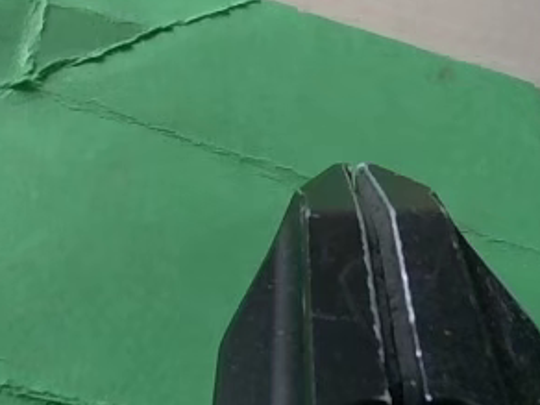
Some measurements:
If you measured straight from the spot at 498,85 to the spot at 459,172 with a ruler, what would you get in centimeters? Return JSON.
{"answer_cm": 2.4}

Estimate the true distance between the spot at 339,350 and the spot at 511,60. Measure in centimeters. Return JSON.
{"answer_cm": 9.5}

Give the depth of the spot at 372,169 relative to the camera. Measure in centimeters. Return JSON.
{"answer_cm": 8.3}

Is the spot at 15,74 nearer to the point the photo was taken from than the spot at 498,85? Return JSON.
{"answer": true}

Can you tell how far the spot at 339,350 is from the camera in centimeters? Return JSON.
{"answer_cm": 6.2}

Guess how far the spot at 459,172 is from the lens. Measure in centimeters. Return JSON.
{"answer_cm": 11.9}

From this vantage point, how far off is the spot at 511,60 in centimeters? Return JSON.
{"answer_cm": 13.8}

